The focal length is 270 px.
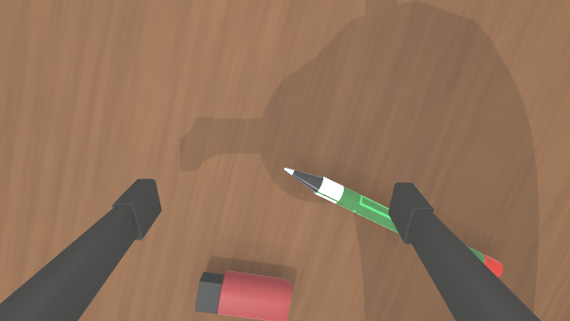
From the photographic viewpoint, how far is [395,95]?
15.5cm

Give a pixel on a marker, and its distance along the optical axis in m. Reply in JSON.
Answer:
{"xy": [367, 208], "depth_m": 0.155}

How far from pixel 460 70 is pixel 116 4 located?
0.615 ft

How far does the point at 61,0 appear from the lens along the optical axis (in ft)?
0.45

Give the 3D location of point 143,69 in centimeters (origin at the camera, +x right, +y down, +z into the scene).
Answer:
(-7.5, -4.8, 14.6)

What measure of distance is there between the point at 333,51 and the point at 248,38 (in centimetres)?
4.6

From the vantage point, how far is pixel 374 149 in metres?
0.16

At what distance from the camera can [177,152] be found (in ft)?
0.51

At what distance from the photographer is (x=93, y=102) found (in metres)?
0.15

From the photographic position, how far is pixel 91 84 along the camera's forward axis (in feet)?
0.48

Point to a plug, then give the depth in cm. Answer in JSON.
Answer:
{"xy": [244, 295], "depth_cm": 15.3}

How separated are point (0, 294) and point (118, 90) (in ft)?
0.48

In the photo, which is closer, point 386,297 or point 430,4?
point 430,4

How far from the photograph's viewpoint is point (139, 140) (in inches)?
6.00

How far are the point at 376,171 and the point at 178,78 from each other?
123 millimetres

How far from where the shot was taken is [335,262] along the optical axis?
0.17m

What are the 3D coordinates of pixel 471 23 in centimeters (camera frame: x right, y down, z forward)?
(10.2, -7.5, 15.0)

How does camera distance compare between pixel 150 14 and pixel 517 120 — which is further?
pixel 517 120
